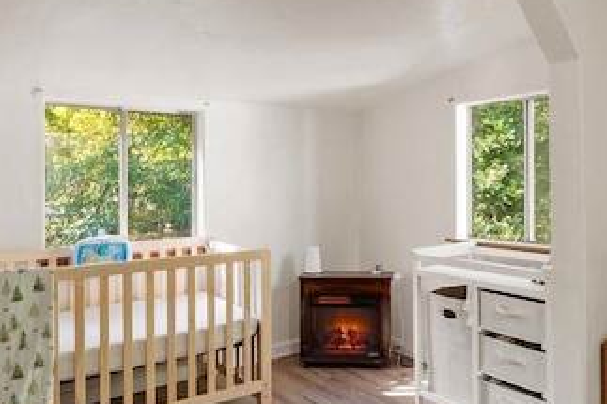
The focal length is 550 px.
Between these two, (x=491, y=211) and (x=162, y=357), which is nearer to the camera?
(x=162, y=357)

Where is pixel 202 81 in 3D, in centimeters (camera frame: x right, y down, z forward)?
(-63, -76, 362)

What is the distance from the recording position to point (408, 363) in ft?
13.1

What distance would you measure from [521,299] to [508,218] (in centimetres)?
118

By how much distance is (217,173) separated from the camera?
410 cm

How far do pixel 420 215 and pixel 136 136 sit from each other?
6.91 feet

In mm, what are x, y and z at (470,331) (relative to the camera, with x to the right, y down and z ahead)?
(858, 664, 2736)

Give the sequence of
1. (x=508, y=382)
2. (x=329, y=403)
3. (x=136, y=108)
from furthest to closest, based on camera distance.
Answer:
1. (x=136, y=108)
2. (x=329, y=403)
3. (x=508, y=382)

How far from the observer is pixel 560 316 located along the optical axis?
2212 millimetres

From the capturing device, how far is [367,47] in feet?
10.3

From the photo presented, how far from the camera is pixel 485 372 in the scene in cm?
266

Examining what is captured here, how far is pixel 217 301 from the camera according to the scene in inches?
140

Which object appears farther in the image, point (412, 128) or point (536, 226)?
point (412, 128)

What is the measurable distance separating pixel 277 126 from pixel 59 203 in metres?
1.66

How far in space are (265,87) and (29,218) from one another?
1.67m

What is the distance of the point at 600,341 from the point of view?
220 cm

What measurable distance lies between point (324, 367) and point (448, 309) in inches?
54.2

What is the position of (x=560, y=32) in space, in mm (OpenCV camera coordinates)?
(1007, -657, 2107)

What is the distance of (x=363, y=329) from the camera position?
13.0ft

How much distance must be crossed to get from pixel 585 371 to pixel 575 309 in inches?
9.9

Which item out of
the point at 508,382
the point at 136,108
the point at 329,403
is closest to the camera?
the point at 508,382

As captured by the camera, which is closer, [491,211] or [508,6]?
[508,6]

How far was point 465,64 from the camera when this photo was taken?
370 cm
